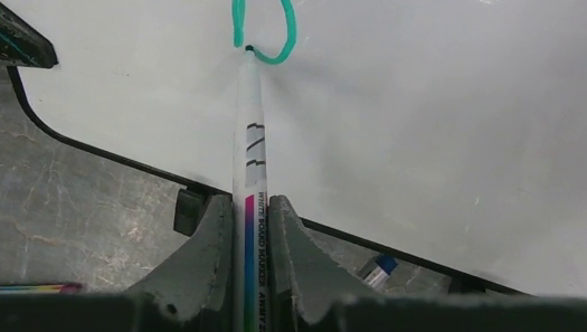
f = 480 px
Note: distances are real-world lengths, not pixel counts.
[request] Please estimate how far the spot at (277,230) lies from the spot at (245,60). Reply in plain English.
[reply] That's roughly 87 mm.
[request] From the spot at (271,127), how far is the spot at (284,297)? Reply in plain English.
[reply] It's about 136 mm.
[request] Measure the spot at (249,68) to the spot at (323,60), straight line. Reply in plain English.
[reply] About 27 mm apart.
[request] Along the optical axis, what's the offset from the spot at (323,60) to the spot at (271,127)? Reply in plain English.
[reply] Close to 33 mm.
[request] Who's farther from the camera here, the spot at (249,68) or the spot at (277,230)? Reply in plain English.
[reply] The spot at (249,68) sits farther back.
